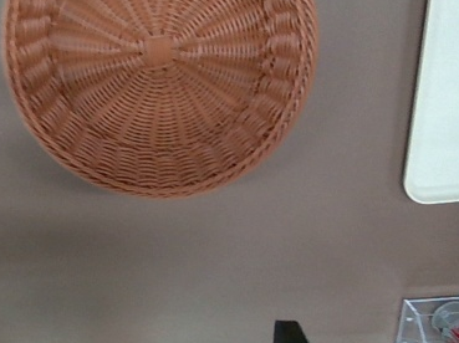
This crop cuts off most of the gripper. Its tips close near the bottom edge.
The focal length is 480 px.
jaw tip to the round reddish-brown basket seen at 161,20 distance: 0.37 meters
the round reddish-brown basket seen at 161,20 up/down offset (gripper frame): up: 0.15 meters
